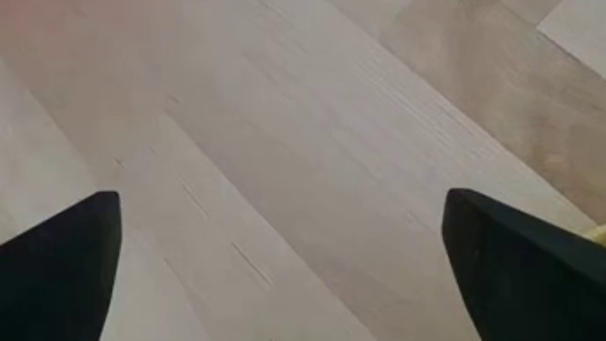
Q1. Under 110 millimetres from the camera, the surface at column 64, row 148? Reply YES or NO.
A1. NO.

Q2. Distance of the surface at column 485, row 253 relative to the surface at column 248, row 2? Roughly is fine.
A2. Best guess: 211 millimetres.

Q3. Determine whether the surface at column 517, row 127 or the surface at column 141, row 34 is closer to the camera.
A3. The surface at column 517, row 127, I think.

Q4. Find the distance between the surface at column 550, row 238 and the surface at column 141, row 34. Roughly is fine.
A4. About 243 millimetres, straight-line.

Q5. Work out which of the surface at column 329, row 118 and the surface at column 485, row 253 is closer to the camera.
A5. The surface at column 485, row 253, it seems.

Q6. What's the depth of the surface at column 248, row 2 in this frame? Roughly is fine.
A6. I'd say 276 millimetres.

